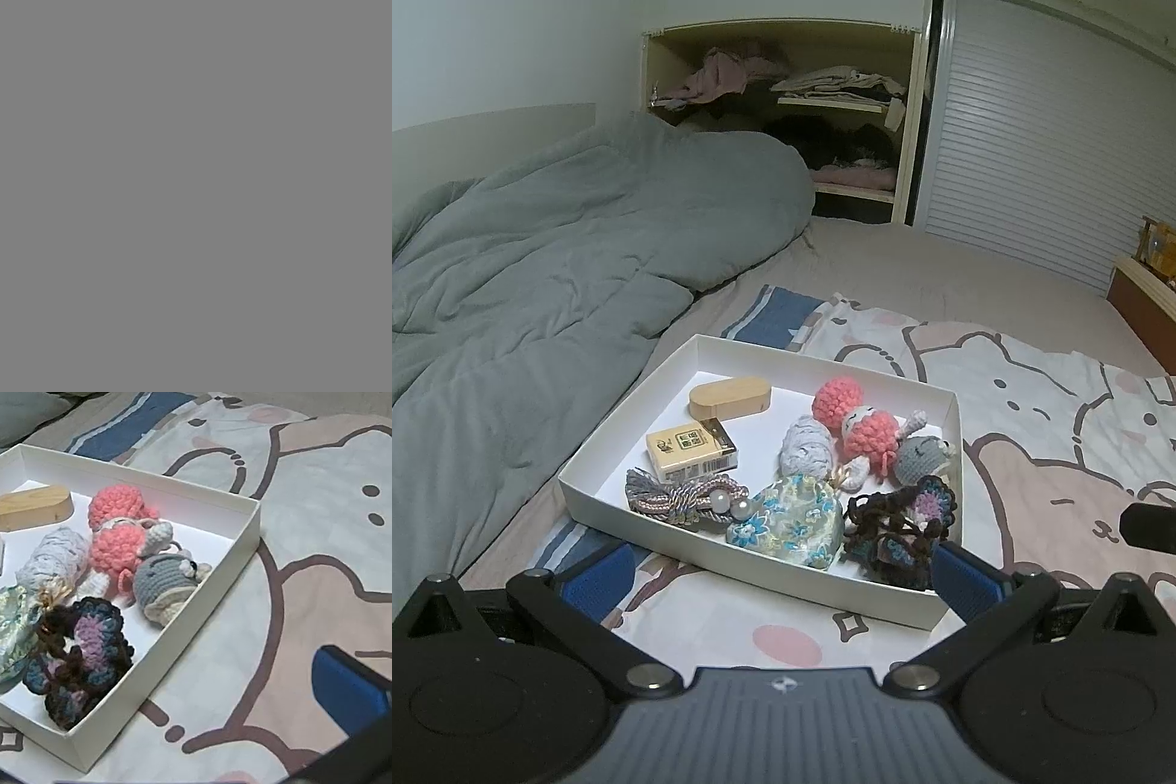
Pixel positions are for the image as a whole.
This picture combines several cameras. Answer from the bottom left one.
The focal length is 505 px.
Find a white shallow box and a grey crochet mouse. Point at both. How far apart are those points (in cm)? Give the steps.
White shallow box: pixel (206, 591), depth ≈ 37.4 cm
Grey crochet mouse: pixel (165, 588), depth ≈ 37.2 cm
Gap across the image ≈ 3.1 cm
Depth gap = 37.4 − 37.2 = 0.2 cm
Total distance = √(gap across the image² + depth gap²) = √(3.1² + 0.2²) = 3.1 cm
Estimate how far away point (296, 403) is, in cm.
69.9
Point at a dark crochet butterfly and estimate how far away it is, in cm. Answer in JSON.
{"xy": [81, 658], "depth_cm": 30.6}
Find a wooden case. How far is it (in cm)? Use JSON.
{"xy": [30, 508], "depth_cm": 51.5}
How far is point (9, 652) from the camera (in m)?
0.35
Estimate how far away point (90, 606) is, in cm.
31.8
